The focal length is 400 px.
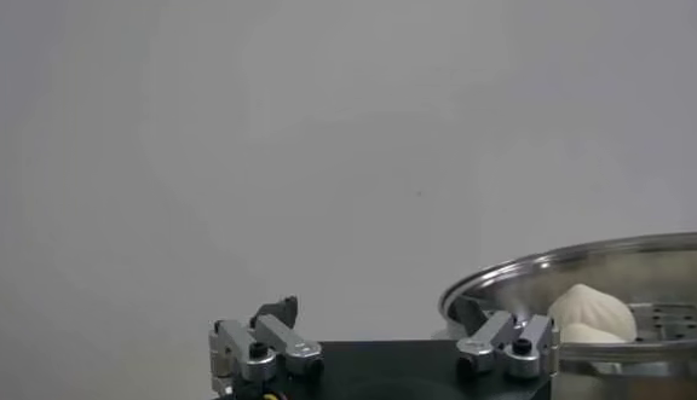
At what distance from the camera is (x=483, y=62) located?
64.6cm

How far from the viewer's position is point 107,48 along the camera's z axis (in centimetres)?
61.1

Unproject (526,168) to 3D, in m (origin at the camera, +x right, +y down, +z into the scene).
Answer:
(0.295, -0.051, 0.649)

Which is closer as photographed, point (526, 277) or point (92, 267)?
point (526, 277)

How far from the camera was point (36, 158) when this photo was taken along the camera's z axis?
0.605 meters

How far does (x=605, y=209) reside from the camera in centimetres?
65.2

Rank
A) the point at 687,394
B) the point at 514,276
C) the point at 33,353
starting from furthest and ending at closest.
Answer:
the point at 33,353 > the point at 514,276 > the point at 687,394

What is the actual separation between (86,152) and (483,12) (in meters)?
0.661

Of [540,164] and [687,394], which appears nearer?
[687,394]

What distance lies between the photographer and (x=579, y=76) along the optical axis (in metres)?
0.652

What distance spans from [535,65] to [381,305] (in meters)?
0.466

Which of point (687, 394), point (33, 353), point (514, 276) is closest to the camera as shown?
point (687, 394)

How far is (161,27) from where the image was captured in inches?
24.26

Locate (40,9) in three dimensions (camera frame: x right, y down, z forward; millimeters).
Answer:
(-458, -284, 605)

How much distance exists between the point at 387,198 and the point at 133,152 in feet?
1.308

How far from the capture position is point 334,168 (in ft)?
2.076

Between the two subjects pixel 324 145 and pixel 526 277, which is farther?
pixel 324 145

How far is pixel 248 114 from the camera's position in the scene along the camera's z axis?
625 millimetres

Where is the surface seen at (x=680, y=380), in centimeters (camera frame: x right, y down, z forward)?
(16.2, 8.8, 18.6)

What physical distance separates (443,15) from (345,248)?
407 mm

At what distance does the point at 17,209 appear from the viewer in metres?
0.603

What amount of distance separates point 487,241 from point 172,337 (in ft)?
1.718

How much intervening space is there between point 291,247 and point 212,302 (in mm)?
150
